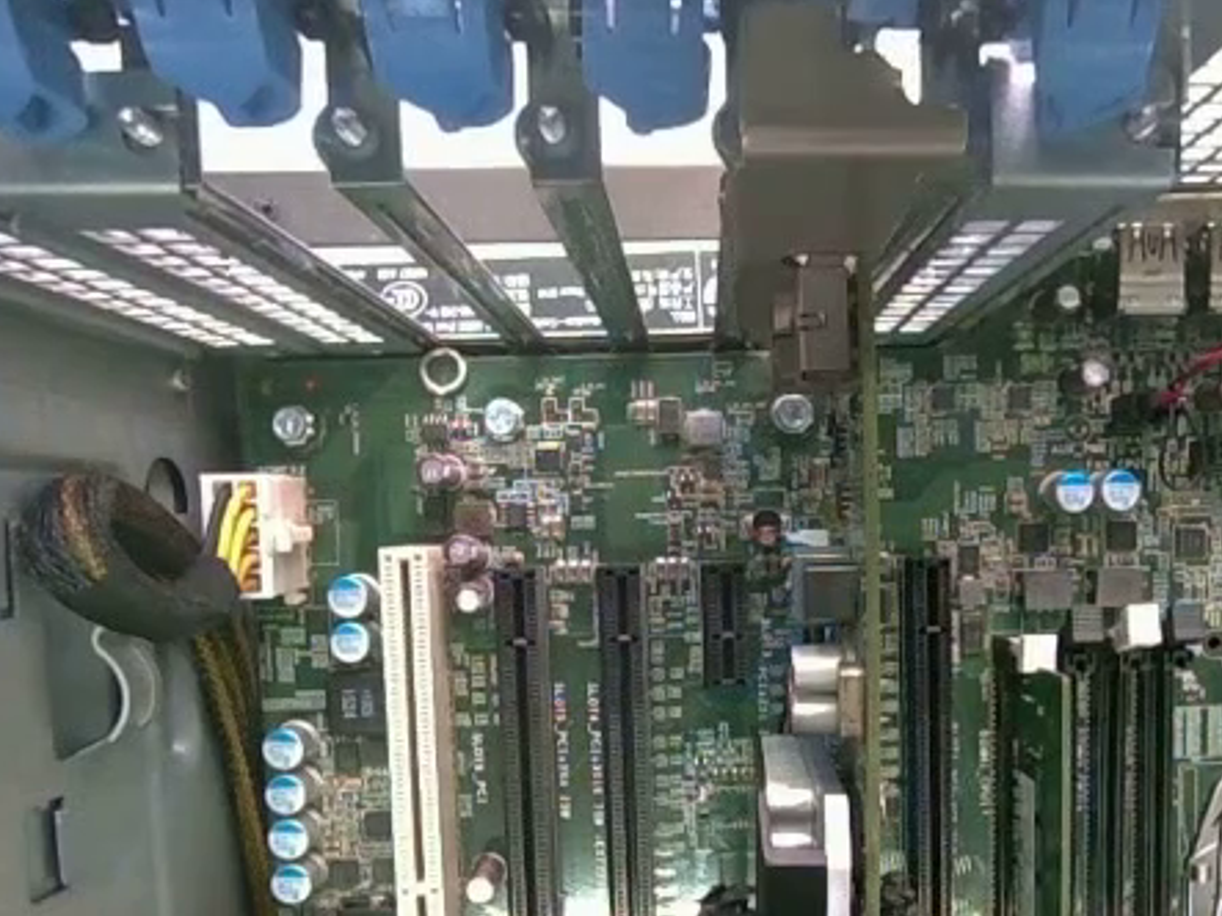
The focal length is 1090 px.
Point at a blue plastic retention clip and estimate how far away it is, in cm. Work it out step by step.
Position in the image: (431, 12)
Edge pixels: (370, 36), (503, 14)
Span in the image = √((503 - 370)² + (36 - 14)²) = 135 px
Physical span ≈ 1.2 cm
Distance from the camera = focal length · physical span / span in the image = 1090 · 1.2 / 135 = 9.7 cm
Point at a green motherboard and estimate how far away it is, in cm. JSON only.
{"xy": [1201, 481], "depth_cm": 22.6}
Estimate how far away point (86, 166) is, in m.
0.108
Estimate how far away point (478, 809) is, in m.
0.223
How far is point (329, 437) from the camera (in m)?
0.217
